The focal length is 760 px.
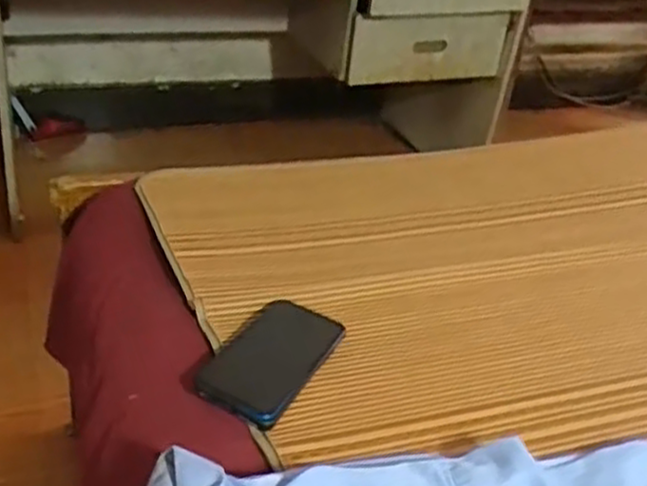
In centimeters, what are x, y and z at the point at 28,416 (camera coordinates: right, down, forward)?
(-47.9, 28.2, 119.2)

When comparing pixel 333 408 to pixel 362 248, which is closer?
pixel 333 408

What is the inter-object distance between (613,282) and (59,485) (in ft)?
2.574

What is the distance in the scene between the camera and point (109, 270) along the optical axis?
2.894 feet

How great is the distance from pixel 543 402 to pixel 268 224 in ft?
1.175

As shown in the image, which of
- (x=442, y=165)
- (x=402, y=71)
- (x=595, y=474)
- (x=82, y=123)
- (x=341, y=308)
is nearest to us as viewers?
(x=595, y=474)

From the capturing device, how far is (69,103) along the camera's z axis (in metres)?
2.216

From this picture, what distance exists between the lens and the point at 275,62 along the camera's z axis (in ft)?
6.692

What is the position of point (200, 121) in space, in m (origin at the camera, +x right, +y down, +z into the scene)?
(-0.384, -0.382, 2.343)

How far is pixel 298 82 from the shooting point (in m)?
2.157

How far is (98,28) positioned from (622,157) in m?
1.321

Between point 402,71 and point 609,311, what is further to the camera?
point 402,71

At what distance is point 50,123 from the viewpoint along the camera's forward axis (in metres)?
2.197

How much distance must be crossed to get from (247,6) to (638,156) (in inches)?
35.65

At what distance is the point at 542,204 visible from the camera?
1022 millimetres

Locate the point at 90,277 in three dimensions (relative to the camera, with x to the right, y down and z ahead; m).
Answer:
(-0.280, 0.041, 0.889)

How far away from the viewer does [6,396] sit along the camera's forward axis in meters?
1.259

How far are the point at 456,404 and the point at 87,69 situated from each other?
5.908 ft

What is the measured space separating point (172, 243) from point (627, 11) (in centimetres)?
176.2

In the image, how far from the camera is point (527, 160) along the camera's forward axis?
3.791ft

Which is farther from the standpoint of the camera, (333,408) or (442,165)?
(442,165)

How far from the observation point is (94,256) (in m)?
0.907

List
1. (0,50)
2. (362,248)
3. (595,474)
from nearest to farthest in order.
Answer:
(595,474), (362,248), (0,50)
